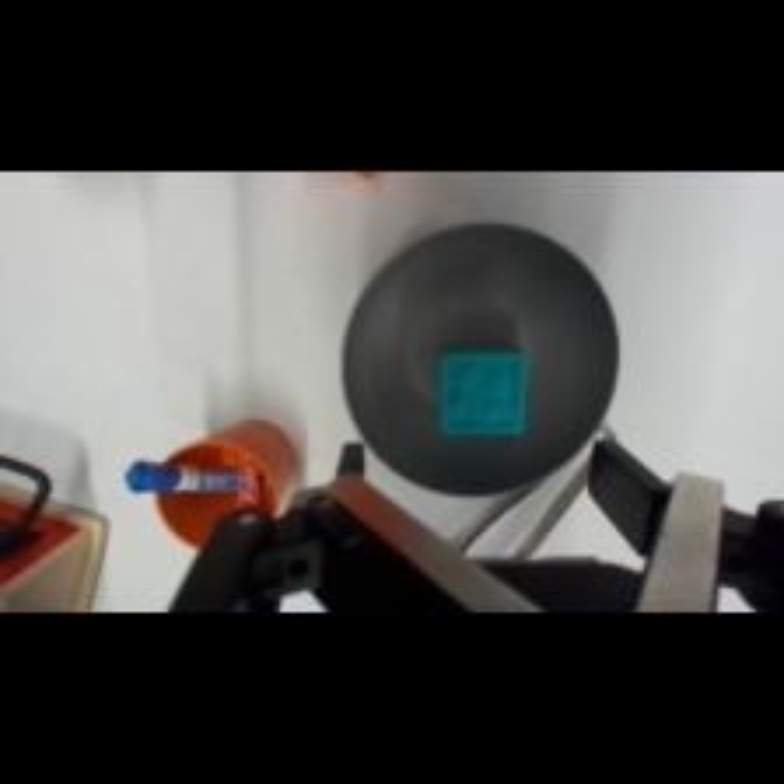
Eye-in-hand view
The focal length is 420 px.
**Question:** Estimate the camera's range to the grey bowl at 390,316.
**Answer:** ~30.1 cm

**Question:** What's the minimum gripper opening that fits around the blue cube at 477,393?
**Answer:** ~5.5 cm

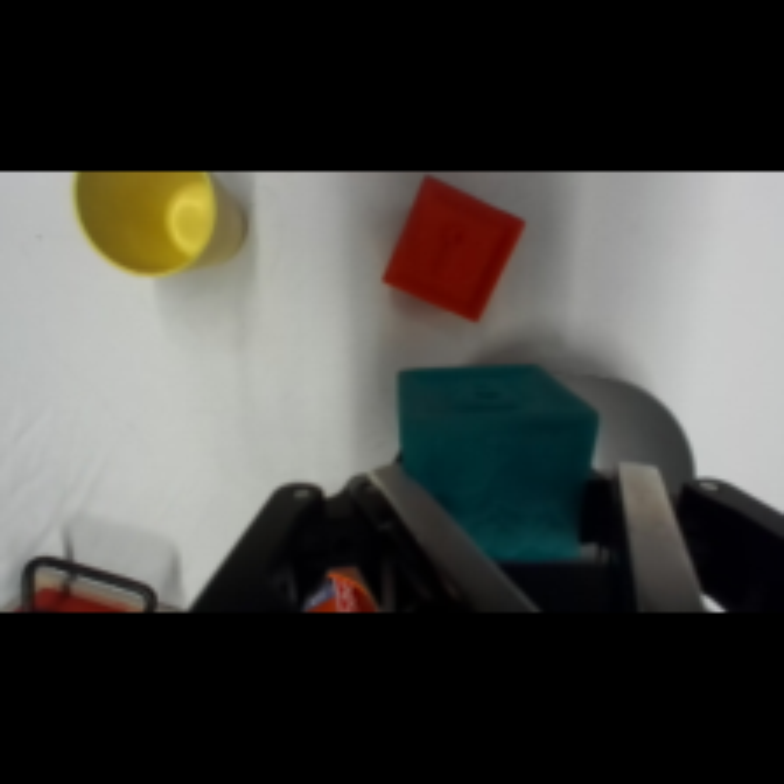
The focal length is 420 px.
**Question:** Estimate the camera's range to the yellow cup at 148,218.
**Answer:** ~28.9 cm

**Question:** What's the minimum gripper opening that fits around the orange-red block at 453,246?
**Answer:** ~5.3 cm

